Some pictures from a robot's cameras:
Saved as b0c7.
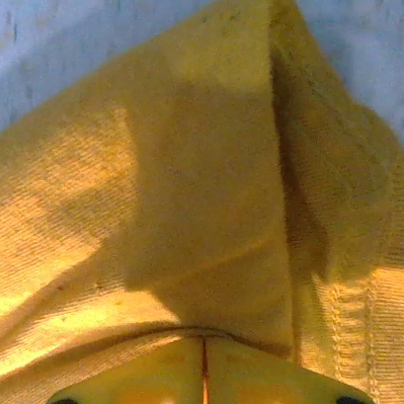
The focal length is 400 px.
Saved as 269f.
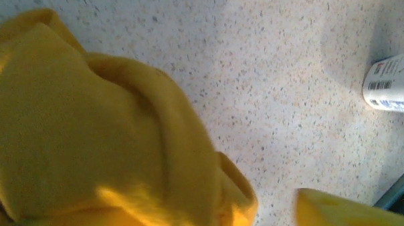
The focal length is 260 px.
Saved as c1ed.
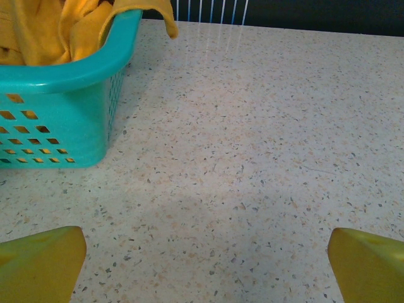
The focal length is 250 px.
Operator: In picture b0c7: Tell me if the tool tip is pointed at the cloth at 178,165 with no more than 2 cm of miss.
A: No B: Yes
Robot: A
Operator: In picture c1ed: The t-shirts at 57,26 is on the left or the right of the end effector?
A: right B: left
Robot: B
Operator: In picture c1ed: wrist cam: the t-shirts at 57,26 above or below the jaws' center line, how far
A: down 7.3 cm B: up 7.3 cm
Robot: B
